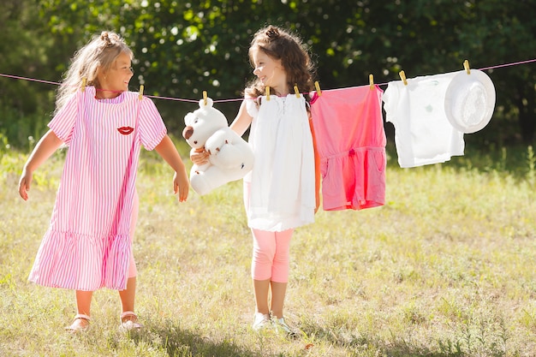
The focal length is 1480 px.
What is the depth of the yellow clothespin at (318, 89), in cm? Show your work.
Endpoints: (316, 81), (319, 96)
Real size ≈ 8.1 cm
Apparent size = √((319 - 316)² + (96 - 81)²) = 15 px
Distance from the camera = focal length · real size / apparent size = 1480 · 8.1 / 15 = 799.2 cm
